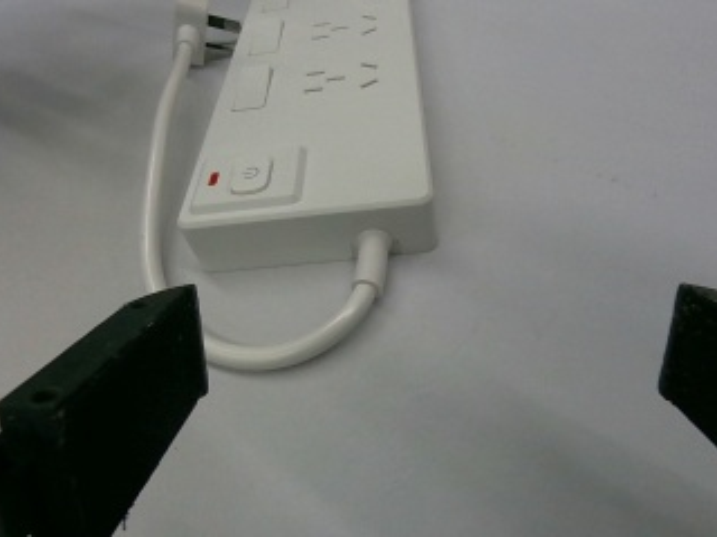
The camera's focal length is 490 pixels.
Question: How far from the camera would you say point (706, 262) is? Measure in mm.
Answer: 147 mm

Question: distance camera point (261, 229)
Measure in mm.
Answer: 163 mm

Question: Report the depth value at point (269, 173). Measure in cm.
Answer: 16.9 cm

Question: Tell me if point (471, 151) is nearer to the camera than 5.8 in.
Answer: no

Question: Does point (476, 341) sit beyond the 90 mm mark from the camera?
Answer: yes

